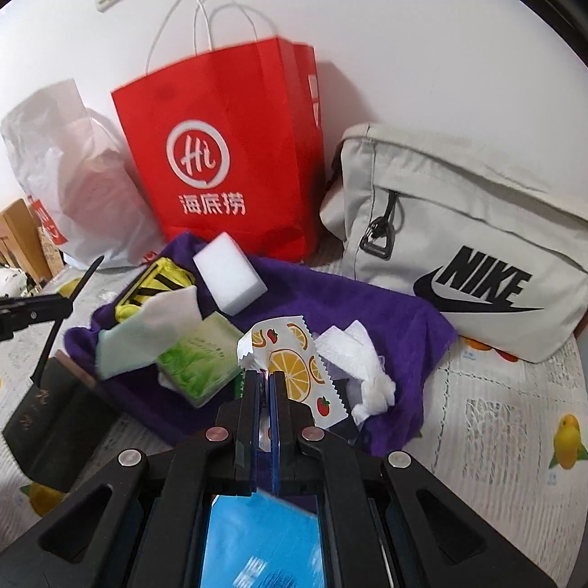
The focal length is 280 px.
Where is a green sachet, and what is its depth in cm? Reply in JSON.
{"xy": [202, 362], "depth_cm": 21.7}
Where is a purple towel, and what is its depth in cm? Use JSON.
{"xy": [408, 331], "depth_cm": 23.2}
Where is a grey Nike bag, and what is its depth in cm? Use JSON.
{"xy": [440, 219], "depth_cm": 19.8}
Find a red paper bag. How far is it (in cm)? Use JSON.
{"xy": [222, 129], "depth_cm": 24.3}
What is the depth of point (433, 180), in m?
0.19
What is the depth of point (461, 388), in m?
0.21
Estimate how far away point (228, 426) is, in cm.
8.3
